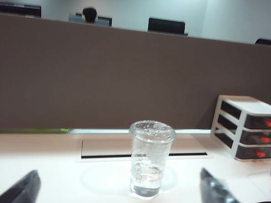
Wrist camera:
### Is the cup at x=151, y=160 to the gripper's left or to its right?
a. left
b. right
b.

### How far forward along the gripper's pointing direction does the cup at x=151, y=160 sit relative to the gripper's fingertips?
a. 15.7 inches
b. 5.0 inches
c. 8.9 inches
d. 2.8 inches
c.

